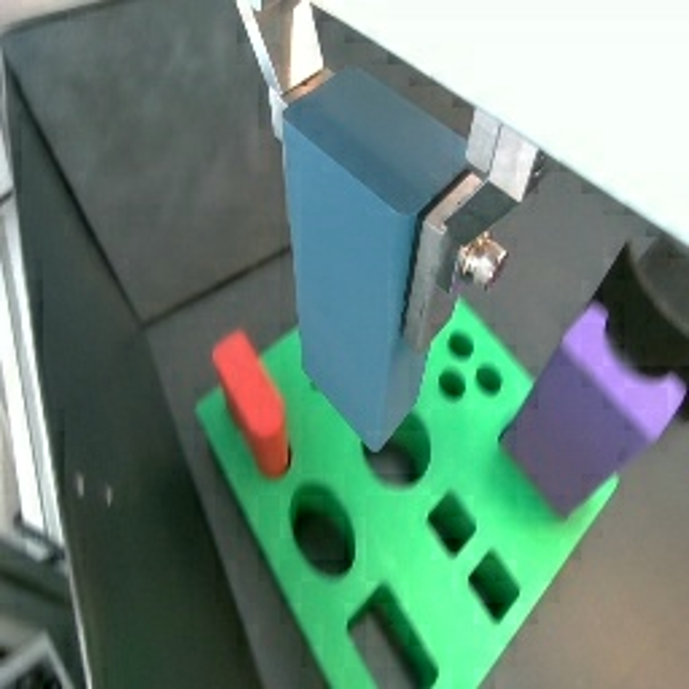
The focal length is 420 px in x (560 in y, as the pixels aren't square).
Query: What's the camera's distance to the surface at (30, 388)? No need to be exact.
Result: 396 mm, roughly.
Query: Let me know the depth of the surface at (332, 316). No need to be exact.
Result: Estimated at 164 mm.
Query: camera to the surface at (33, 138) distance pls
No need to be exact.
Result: Around 359 mm.
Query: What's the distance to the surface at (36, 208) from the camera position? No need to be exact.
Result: It's about 312 mm away.
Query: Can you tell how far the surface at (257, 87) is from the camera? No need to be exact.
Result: 428 mm from the camera.
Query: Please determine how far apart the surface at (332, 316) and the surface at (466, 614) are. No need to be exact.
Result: Just about 192 mm.
